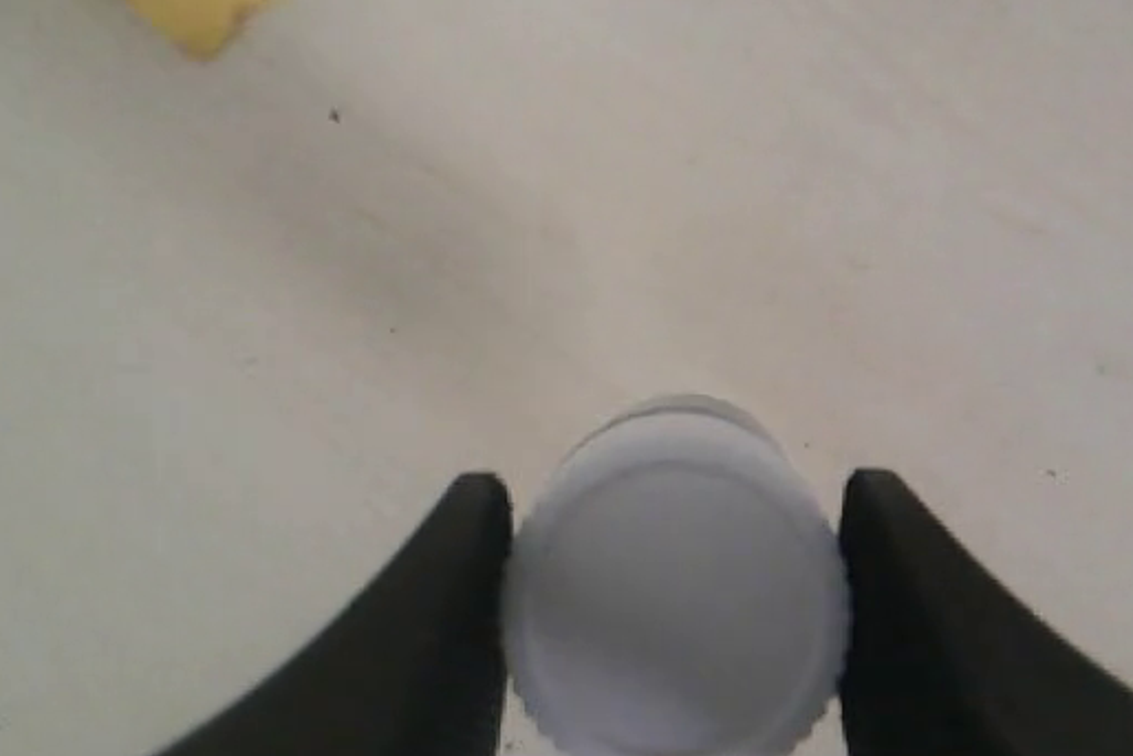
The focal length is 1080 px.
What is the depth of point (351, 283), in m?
0.215
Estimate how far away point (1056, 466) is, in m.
0.204
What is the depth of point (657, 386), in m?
0.210
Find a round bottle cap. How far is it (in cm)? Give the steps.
Pixel: (677, 585)
Edges: (505, 637), (838, 554)
Size in the image = √((838 - 505)² + (637 - 554)²) = 343 px
True size ≈ 3.3 cm
Distance = focal length · true size / size in the image = 1080 · 3.3 / 343 = 10.4 cm
